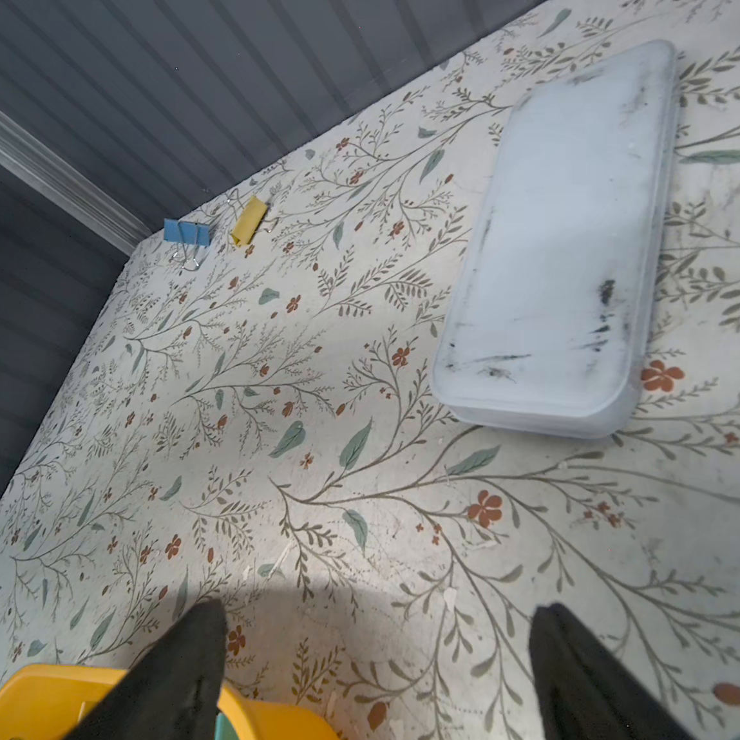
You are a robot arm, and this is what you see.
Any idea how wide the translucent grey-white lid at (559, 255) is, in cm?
9.0 centimeters
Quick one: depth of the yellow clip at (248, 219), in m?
0.482 meters
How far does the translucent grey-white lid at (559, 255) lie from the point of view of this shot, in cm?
19.7 centimeters
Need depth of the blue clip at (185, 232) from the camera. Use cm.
53.6 centimeters
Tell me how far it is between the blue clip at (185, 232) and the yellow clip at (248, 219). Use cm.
10.8 centimeters
